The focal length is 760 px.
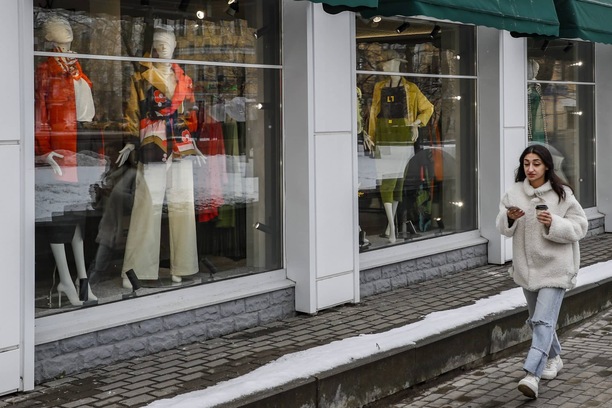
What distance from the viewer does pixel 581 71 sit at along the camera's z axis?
12.2 m

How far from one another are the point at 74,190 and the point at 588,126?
30.9 feet

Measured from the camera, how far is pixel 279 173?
23.5 feet

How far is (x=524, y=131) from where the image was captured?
32.3ft

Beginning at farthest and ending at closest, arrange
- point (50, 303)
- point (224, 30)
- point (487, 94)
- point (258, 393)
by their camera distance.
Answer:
point (487, 94) > point (224, 30) > point (50, 303) > point (258, 393)

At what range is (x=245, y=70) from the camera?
6.92 m

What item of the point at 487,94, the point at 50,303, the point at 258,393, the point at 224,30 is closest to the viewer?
the point at 258,393

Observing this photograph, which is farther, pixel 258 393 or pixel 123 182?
pixel 123 182

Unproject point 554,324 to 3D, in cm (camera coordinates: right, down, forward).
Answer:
(179, 87, 546)

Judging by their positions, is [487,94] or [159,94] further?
[487,94]

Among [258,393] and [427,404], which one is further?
[427,404]

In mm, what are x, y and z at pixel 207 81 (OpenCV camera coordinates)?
(-862, -1078, 6668)

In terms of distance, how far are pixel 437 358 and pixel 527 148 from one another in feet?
5.88

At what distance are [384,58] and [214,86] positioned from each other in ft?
8.16

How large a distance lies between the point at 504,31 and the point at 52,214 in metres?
6.11

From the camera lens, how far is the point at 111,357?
18.4 ft

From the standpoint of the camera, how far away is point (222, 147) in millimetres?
6875

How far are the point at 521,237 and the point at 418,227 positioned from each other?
3.57 meters

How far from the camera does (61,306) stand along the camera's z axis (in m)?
5.58

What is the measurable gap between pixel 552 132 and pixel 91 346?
842 cm

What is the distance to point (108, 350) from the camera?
5582 mm

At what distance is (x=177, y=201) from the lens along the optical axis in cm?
656

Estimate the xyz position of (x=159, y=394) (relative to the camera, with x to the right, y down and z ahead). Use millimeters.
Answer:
(-943, 1224, 4883)
